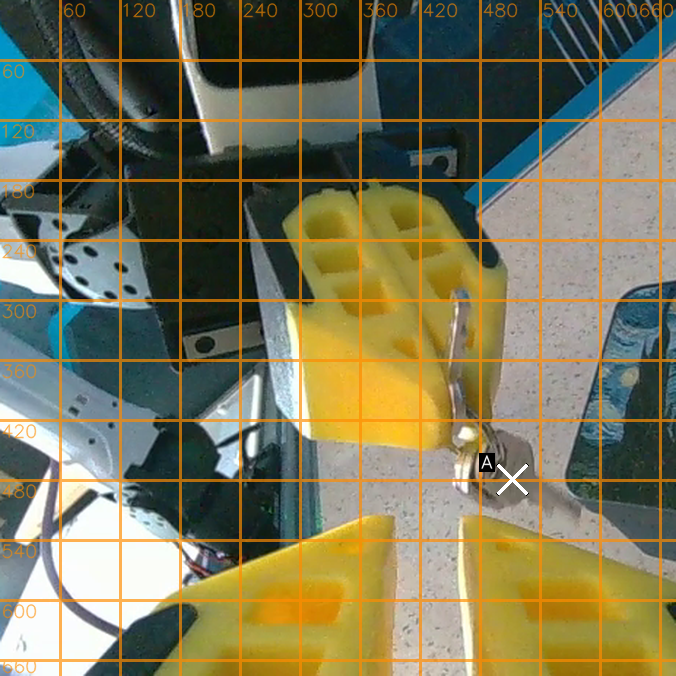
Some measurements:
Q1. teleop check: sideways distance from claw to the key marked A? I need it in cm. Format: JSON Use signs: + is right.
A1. {"right_cm": 1.8}

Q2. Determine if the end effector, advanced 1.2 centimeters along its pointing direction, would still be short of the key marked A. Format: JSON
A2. {"estimate": true}

